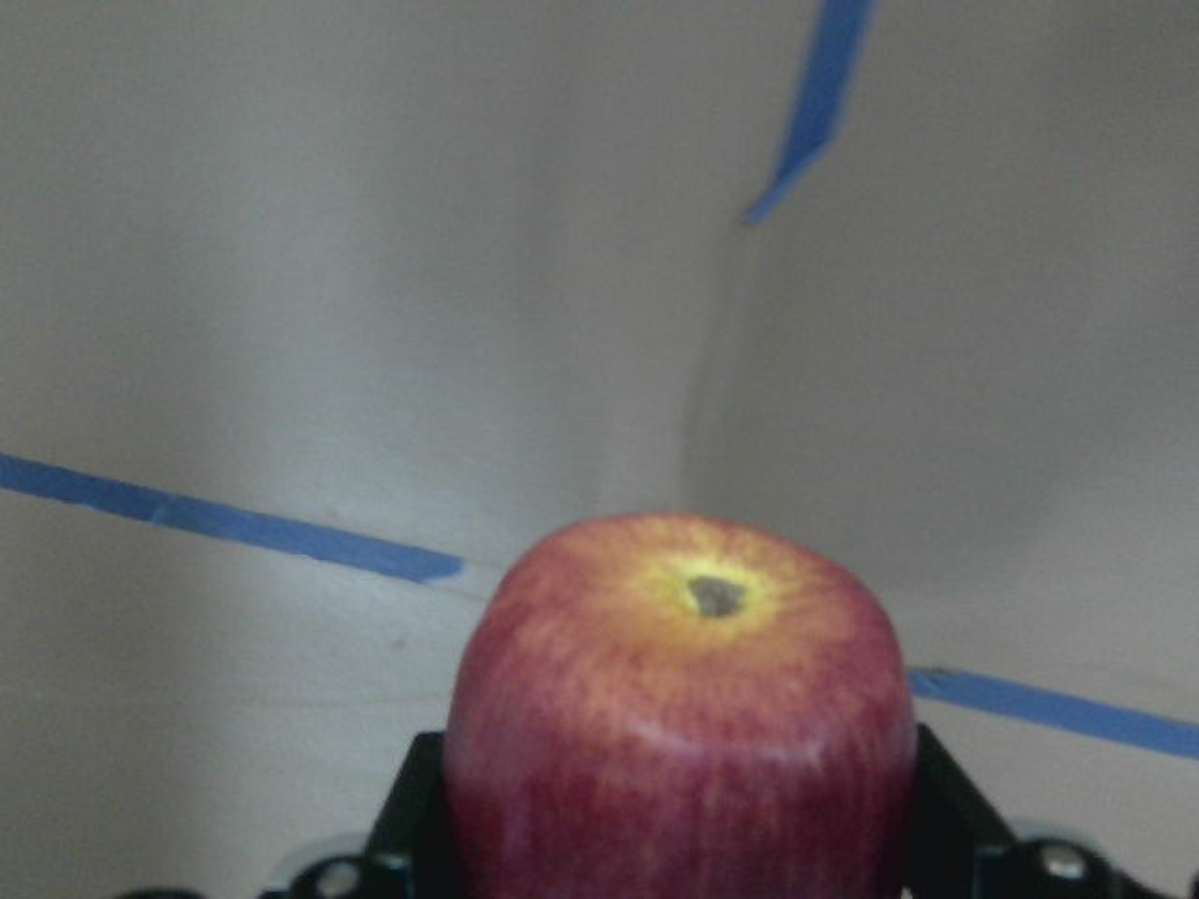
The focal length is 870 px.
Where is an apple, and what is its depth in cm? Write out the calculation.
Position in the image: (680, 722)
Edge pixels: (452, 706), (911, 706)
Span in pixels = 911 - 452 = 459 px
Physical span ≈ 8.5 cm
Distance = focal length · physical span / span in pixels = 870 · 8.5 / 459 = 16.1 cm
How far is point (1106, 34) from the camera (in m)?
0.166
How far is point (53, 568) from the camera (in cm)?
23.9
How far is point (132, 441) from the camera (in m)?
0.223
